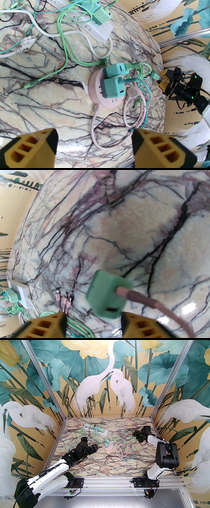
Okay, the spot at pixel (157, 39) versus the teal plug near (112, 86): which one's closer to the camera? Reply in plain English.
The teal plug near (112, 86) is nearer.
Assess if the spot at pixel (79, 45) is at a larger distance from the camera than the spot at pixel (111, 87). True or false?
true
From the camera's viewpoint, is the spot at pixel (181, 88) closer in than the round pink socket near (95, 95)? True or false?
false
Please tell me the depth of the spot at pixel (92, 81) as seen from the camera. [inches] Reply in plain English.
The spot at pixel (92, 81) sits about 9.8 inches away.
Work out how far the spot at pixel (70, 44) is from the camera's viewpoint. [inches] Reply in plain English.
9.3 inches from the camera.
